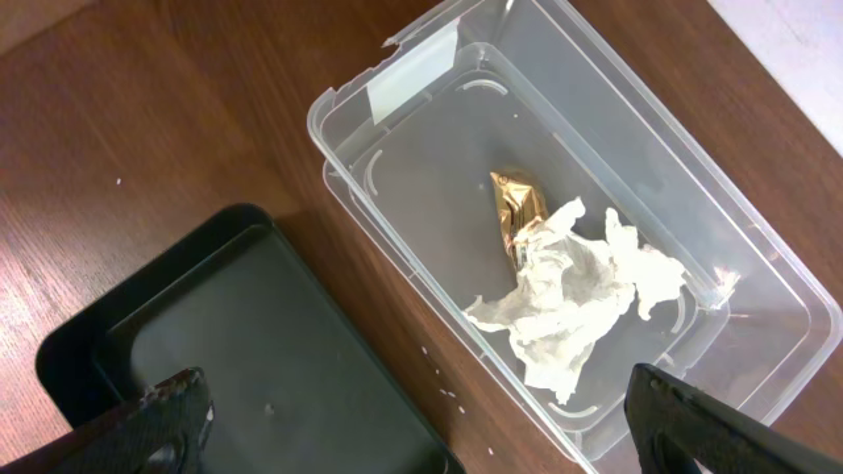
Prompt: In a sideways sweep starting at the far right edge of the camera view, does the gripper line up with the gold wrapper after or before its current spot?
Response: before

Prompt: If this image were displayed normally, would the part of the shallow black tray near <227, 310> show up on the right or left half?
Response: left

